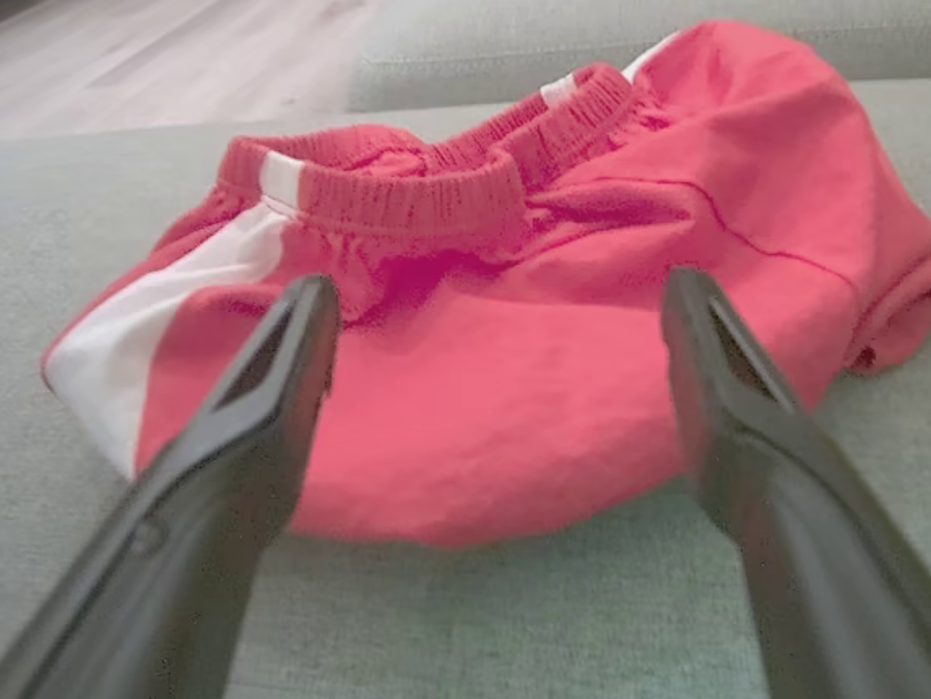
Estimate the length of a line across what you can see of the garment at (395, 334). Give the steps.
Real size ~ 22.4 cm
Edges: (73, 414), (917, 205)
Size in the image = sqrt((917 - 73)**2 + (414 - 205)**2) = 869 px
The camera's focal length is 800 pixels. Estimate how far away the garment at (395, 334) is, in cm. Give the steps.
Distance from the camera = focal length * real size / size in the image = 800 * 22.4 / 869 = 20.6 cm
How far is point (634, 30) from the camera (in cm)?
62.5
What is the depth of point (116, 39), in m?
2.192
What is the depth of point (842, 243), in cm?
19.8
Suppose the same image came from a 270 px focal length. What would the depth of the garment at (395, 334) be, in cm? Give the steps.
Distance from the camera = focal length * real size / size in the image = 270 * 22.4 / 869 = 7.0 cm
